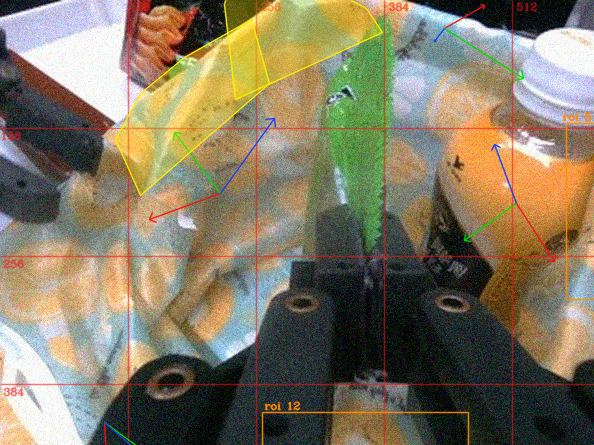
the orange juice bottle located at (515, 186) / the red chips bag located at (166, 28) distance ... 29 cm
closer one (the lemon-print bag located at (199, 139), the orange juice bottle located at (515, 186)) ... the orange juice bottle
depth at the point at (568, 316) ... 10 cm
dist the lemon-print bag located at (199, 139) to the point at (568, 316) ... 16 cm
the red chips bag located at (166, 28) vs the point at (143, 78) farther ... the point at (143, 78)
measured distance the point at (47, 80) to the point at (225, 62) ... 20 cm
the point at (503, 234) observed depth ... 13 cm
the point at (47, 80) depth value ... 31 cm
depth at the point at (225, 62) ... 18 cm
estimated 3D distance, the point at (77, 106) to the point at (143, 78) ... 10 cm
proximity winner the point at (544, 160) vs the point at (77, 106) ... the point at (544, 160)
